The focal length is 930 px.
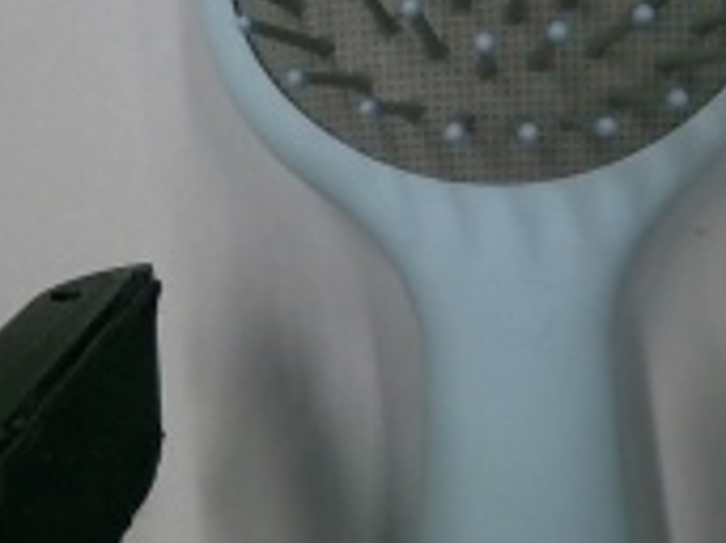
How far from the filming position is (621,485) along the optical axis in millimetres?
95

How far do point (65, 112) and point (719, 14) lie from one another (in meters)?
0.084

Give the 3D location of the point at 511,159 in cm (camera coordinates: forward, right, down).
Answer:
(9.6, 1.6, -1.2)

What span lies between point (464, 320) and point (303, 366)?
1.10 inches

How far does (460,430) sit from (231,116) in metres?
0.053

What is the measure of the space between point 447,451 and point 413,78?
0.038 meters

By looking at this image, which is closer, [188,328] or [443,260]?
[443,260]

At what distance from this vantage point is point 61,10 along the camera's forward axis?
128mm

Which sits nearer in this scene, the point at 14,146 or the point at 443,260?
the point at 443,260

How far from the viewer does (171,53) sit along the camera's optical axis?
0.125 meters

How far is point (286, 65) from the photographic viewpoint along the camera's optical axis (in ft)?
0.299

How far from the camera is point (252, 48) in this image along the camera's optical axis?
92 millimetres

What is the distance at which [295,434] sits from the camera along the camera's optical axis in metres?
0.116

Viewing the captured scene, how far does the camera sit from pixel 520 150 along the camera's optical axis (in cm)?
9.7

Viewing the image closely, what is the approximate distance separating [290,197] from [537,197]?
36 millimetres

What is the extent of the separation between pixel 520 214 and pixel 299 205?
0.033 m

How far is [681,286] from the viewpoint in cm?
11.2

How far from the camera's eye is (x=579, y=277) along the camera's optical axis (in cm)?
9.6

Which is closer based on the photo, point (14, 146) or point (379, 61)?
point (379, 61)

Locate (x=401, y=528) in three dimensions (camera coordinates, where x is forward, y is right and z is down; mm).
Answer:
(113, 5, 31)

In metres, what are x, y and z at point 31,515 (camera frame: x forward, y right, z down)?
(0.066, -0.023, 0.017)
